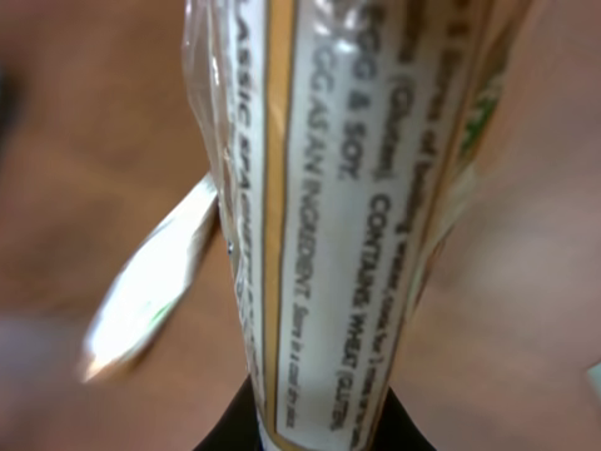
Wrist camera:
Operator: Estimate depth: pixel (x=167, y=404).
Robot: The depth is 40.5 cm.
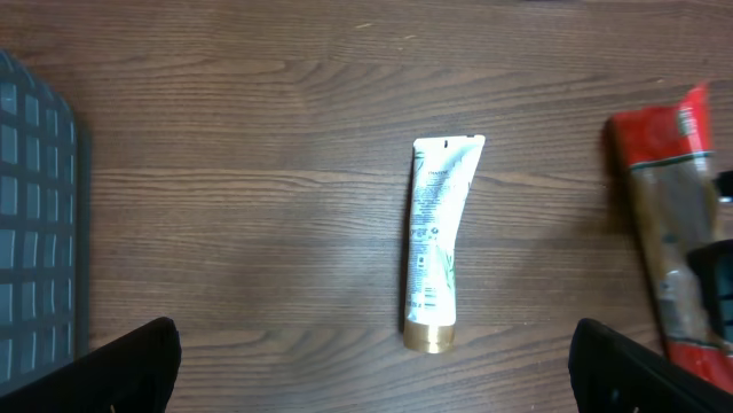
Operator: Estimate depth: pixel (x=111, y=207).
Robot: The depth is 37.0 cm.
